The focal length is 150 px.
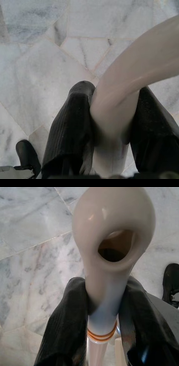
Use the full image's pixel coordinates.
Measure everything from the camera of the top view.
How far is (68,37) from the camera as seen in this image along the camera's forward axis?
707 mm

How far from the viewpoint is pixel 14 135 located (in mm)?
682

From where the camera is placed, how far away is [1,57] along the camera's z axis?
732mm

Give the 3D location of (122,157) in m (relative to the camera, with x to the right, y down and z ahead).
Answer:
(0.017, 0.035, 0.077)

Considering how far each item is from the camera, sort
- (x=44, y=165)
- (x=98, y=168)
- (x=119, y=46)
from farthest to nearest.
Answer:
(x=119, y=46) > (x=98, y=168) > (x=44, y=165)

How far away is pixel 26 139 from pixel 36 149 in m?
0.064

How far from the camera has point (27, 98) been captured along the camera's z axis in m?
0.693

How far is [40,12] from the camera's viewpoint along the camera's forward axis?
735 millimetres

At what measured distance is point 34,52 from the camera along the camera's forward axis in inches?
28.16

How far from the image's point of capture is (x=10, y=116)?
693 millimetres

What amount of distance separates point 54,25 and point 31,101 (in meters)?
0.373

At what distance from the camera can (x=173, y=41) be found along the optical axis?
0.069m

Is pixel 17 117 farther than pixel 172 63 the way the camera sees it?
Yes

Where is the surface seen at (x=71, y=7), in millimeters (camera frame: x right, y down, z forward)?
(-85, -395, 721)

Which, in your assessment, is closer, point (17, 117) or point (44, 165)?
point (44, 165)

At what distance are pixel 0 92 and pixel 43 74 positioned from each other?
224 mm

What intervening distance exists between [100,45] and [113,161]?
0.662 meters
